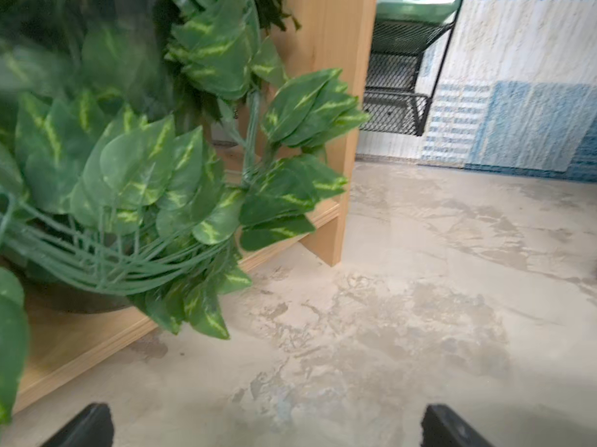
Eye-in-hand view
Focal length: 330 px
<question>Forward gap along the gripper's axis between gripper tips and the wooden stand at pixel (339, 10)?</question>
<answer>Approximately 19 cm</answer>
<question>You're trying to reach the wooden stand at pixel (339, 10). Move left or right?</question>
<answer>Right</answer>
